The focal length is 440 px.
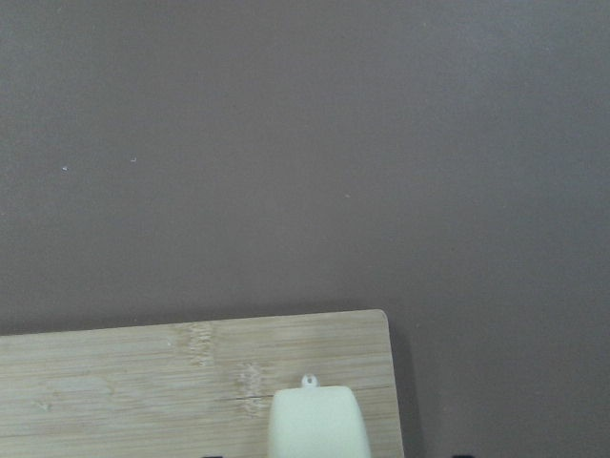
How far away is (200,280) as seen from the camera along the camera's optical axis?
223 mm

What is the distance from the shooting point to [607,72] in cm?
26.0

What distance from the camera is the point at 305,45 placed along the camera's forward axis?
0.258 meters

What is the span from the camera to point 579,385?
21.6 centimetres

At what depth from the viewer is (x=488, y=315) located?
0.223 m

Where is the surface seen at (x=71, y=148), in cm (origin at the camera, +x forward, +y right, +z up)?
(23.8, -12.6, 4.5)

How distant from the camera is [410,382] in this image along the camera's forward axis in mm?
214

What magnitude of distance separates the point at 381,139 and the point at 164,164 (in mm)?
119

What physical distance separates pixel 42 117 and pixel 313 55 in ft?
0.506

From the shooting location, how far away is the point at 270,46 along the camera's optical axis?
0.844 ft

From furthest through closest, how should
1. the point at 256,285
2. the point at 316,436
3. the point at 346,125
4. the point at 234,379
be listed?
the point at 346,125 → the point at 256,285 → the point at 234,379 → the point at 316,436

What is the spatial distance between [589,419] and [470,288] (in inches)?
3.23

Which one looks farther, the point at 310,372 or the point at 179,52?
the point at 179,52

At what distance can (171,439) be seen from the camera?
0.617ft

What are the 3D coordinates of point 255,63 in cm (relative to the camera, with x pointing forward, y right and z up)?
(25.4, -2.8, 9.6)

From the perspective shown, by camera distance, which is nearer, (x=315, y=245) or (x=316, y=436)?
(x=316, y=436)

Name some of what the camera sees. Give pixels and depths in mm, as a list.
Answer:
- bun (316, 422): 152 mm

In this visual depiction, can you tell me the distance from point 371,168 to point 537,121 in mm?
100
